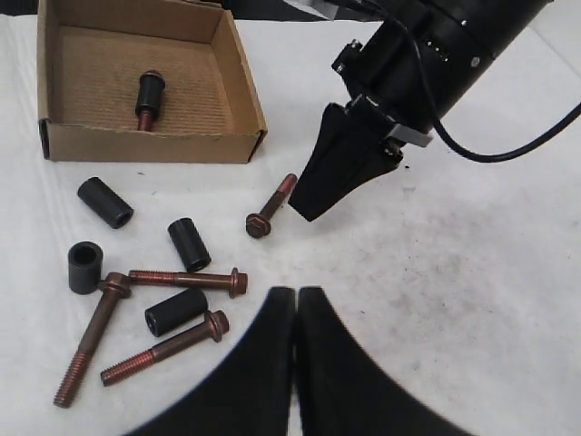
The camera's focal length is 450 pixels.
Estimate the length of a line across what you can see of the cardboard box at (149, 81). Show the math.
Physical size ≈ 15.6 cm
Edges: (38, 81), (252, 81)
Size in pixels = 252 − 38 = 214 px
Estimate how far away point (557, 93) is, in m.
0.674
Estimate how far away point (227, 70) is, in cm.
41.1
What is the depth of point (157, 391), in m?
0.251
